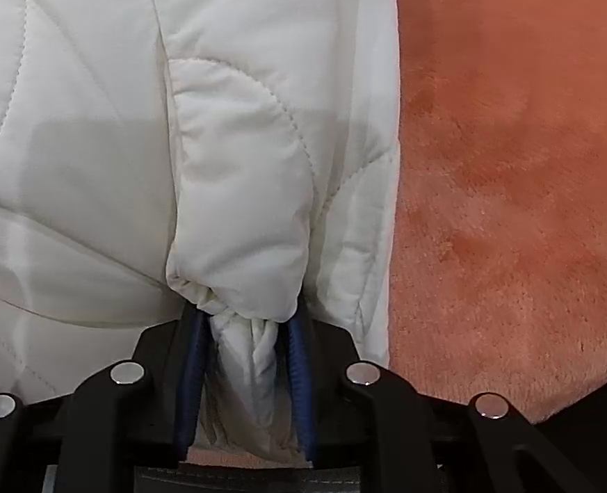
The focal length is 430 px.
Report the depth value at the jacket at pixel (78, 23). 3 inches.
Pixel (136, 160) and pixel (415, 243): which is further from the camera? Pixel (415, 243).
Estimate depth: pixel (311, 384). 3 inches.
Between pixel (541, 128) and pixel (156, 254), which is at greater depth? Pixel (541, 128).
Tell me how far into the scene pixel (136, 244) sits, measured from the camera. 4 inches.
